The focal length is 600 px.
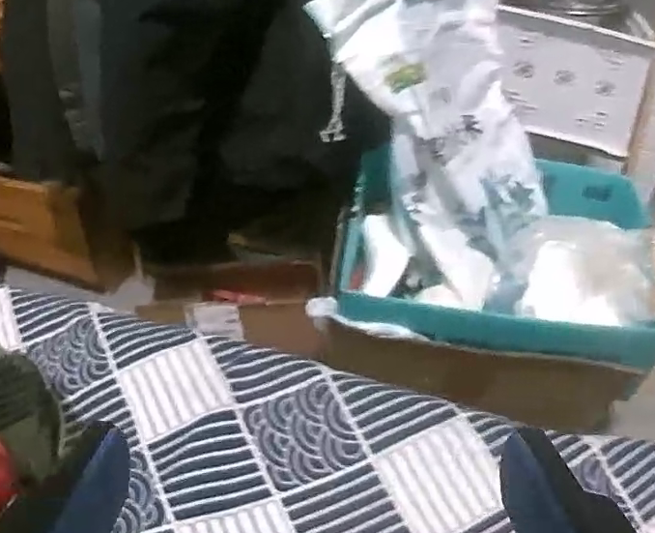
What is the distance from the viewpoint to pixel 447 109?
606 millimetres

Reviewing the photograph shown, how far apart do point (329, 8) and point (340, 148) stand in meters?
0.19

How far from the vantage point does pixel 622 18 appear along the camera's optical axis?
71.4 centimetres

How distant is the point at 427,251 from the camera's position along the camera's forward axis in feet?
2.00

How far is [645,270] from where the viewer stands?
0.51 metres

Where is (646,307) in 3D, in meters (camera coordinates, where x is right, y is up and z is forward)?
(0.311, -0.038, 0.520)

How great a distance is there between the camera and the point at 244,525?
0.36 m

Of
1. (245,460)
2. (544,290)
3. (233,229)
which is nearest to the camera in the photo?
(245,460)

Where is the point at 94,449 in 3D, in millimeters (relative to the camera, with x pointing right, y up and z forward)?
(-42, -33, 98)

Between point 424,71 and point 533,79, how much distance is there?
9.03 inches

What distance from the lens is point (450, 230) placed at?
0.61 meters

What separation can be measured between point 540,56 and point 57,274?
87.9 centimetres

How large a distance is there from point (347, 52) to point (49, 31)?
35.5 centimetres

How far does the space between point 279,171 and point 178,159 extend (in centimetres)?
12.4

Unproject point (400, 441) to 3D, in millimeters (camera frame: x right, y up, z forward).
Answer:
(51, -122, 404)

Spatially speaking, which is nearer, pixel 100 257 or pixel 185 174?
pixel 185 174

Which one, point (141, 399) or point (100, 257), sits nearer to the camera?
point (141, 399)

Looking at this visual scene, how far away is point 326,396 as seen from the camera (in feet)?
1.41

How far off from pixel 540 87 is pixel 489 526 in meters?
0.54

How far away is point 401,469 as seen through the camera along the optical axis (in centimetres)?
39.5

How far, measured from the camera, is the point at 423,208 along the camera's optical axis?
605 mm

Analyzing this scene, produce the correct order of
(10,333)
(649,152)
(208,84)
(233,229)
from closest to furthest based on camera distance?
(10,333) → (208,84) → (233,229) → (649,152)

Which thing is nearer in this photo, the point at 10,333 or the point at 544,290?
the point at 10,333
